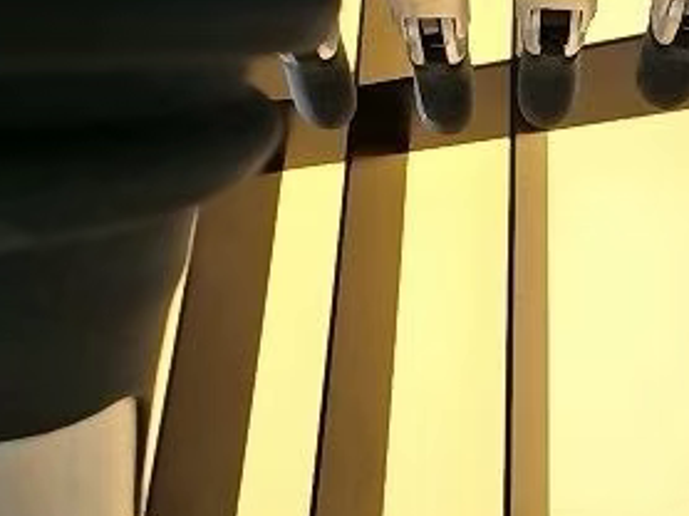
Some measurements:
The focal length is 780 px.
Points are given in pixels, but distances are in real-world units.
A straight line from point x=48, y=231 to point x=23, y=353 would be one centimetre long.
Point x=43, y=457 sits seven centimetres from the camera.
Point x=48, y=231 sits six centimetres from the camera.
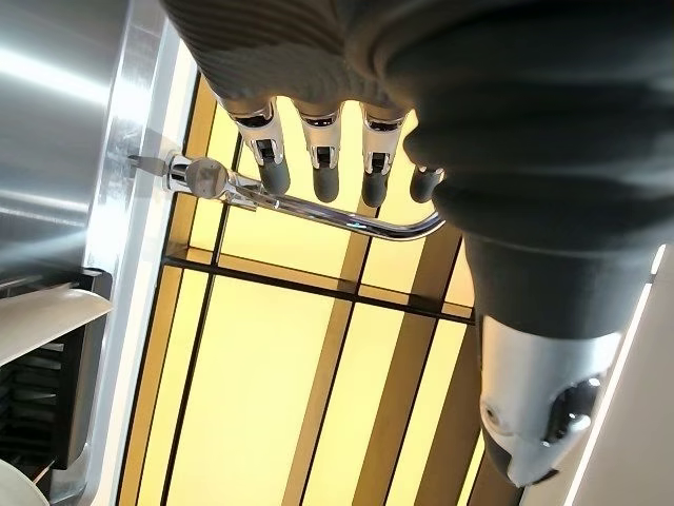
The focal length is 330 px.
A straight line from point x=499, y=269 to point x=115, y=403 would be sixty-one centimetres long.
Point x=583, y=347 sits six centimetres from the camera.
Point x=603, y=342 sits six centimetres from the camera.
